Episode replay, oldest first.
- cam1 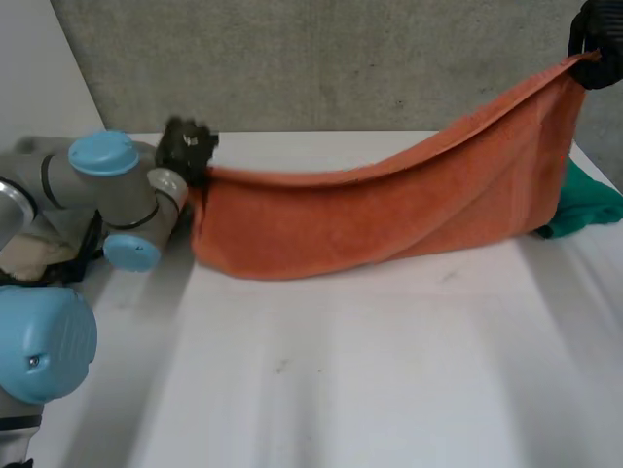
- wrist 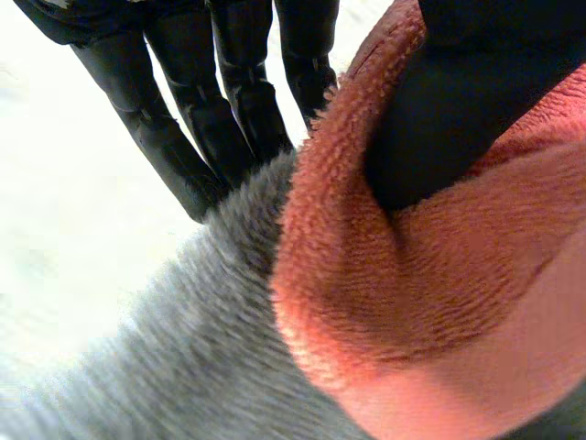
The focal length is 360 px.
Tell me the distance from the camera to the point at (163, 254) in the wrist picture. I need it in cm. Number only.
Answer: 45.9
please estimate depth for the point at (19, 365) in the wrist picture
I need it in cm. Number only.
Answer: 43.1
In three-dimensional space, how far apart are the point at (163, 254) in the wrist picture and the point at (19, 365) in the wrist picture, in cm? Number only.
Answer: 21.3
